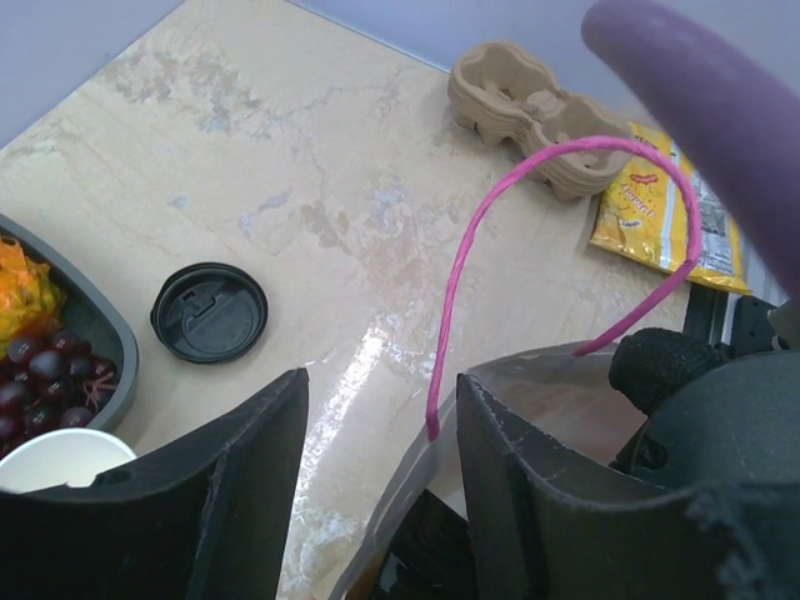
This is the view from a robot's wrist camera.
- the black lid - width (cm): 9.3
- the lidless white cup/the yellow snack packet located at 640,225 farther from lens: yellow snack packet
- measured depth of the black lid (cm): 42.5
